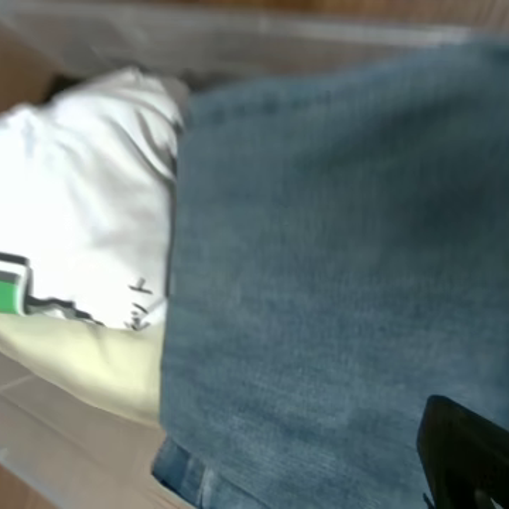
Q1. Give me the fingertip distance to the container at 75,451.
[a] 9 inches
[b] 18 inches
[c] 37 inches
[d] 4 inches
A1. a

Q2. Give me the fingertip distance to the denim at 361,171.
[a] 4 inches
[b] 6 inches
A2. b

